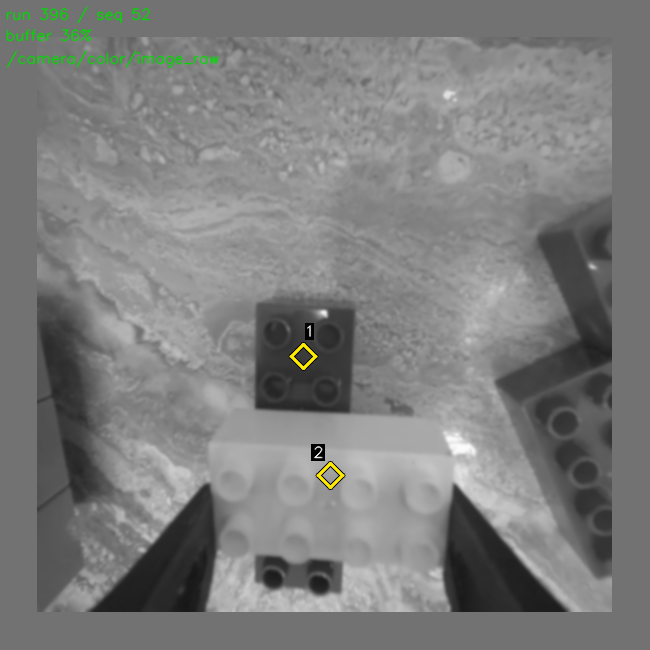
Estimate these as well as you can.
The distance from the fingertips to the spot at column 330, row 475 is 0.018 meters.
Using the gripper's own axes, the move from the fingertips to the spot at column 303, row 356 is 0.008 meters left, 0.032 meters up and 0.024 meters forward.
